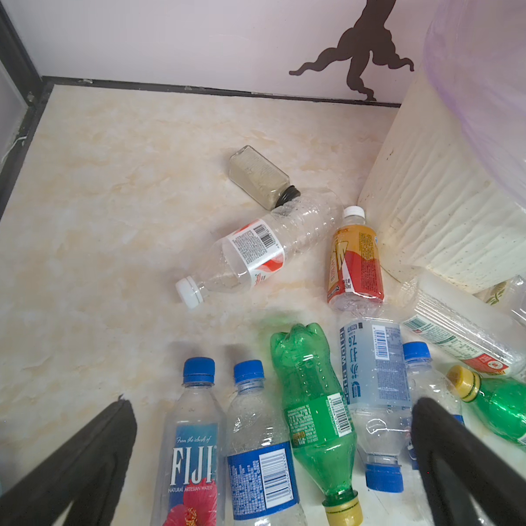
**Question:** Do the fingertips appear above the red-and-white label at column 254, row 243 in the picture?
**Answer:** No.

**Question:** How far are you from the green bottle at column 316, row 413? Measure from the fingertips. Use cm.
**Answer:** Looks like 18.8 centimetres.

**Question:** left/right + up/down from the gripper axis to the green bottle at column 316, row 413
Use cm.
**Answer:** You'd move 4.2 centimetres right and 14.7 centimetres down.

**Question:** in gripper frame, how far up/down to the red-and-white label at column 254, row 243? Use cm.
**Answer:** The gripper should go 5.1 centimetres down.

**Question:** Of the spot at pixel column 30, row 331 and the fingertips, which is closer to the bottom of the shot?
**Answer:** The fingertips are nearer the bottom of the shot than the spot at pixel column 30, row 331.

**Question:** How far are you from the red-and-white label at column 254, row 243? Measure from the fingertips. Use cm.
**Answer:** Looks like 23.9 centimetres.

